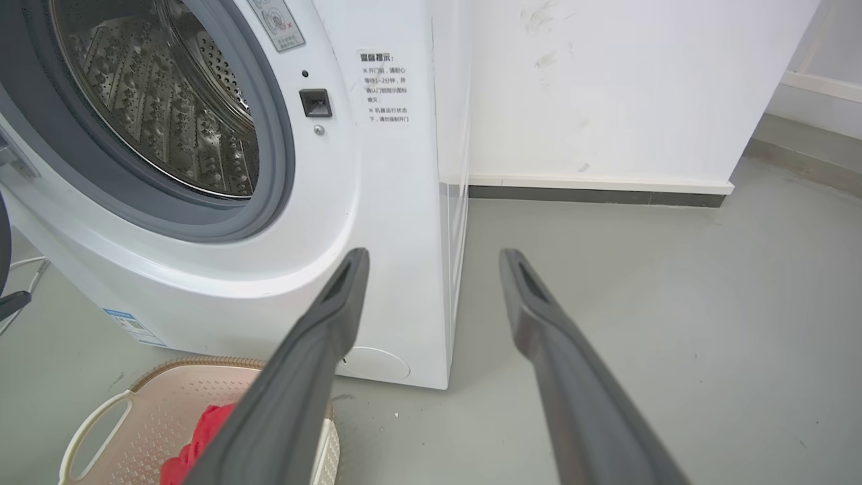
**Question:** If a pan meant to centre the washing machine located at (234, 132) went the wrong way, which edge of the view would the washing machine located at (234, 132) drift toward, left or right?
**Answer:** left

**Question:** To look directly at the washing machine located at (234, 132), should a person facing the camera head-on turn left or right?
**Answer:** right

**Question:** If the image were rotated a full 360 degrees, which side would the basket located at (192, 382) be on, left or right?
**Answer:** left

